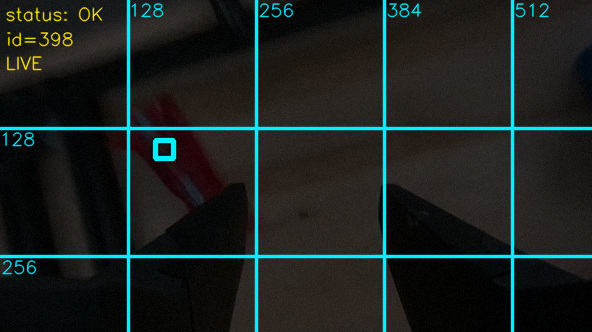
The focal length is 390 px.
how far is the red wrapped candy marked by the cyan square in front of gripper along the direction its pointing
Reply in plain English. Around 12.9 cm to go.
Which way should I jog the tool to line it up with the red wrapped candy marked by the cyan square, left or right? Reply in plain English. Hmm, left.
